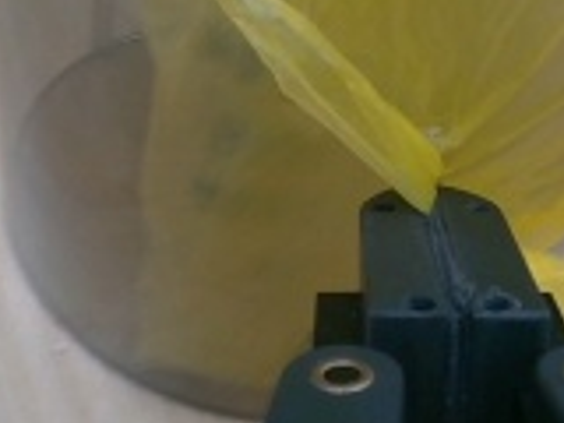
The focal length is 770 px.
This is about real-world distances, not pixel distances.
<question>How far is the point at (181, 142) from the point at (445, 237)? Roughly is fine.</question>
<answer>5 centimetres</answer>
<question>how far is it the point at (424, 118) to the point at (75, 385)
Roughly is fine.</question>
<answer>11 centimetres</answer>
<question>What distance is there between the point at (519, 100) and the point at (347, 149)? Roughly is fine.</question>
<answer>3 centimetres</answer>
